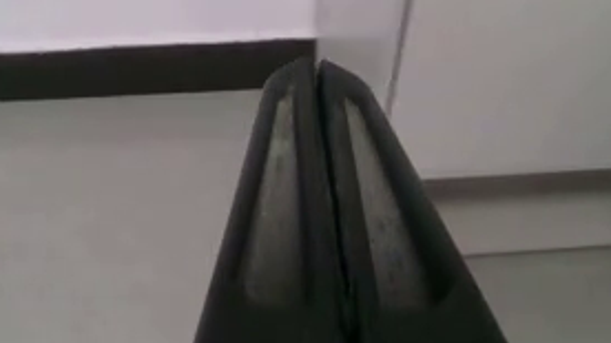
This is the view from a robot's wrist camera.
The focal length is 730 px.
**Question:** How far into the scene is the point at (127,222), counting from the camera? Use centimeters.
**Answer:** 63.4 cm.

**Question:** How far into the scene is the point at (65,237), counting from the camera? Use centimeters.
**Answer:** 61.9 cm.

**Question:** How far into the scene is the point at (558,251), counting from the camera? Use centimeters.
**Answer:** 66.1 cm.

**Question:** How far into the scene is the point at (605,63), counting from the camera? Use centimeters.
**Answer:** 47.6 cm.

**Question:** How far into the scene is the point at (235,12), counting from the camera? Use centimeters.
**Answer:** 67.3 cm.

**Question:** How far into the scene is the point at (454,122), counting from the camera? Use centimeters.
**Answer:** 49.5 cm.

